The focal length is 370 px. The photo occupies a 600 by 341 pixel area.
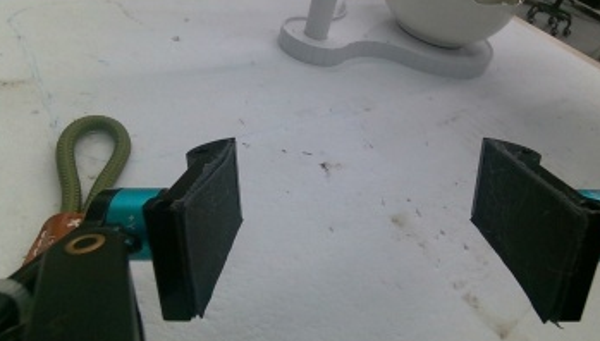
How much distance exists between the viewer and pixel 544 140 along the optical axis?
298 mm

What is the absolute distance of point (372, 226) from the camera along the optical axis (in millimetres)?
190

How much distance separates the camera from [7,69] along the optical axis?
21.4cm

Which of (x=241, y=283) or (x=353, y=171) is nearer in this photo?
(x=241, y=283)

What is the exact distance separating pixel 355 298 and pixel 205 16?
0.858 ft

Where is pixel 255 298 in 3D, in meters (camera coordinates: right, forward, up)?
(-0.018, 0.151, -0.051)

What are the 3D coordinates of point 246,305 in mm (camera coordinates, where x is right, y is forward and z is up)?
(-20, 148, -53)

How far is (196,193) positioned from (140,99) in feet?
0.541

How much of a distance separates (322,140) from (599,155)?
0.826 feet

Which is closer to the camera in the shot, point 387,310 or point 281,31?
point 387,310

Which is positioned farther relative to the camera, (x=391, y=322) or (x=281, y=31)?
(x=281, y=31)

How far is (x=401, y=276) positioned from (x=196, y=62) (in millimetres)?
193

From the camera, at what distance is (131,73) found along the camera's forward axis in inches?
9.31

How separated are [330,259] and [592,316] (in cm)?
13.8

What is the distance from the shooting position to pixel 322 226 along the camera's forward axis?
184mm

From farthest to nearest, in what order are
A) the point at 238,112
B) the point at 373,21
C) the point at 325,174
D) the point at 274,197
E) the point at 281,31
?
the point at 373,21 > the point at 281,31 > the point at 238,112 > the point at 325,174 > the point at 274,197

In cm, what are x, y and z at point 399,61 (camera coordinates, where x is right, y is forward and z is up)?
(9.2, 33.5, 10.0)

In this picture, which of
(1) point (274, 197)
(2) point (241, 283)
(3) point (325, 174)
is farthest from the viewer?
(3) point (325, 174)

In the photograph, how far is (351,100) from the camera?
0.272 m

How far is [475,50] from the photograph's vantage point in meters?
0.372

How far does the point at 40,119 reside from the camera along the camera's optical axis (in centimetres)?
19.4

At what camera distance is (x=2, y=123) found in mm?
187

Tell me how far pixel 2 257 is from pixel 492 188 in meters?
0.169
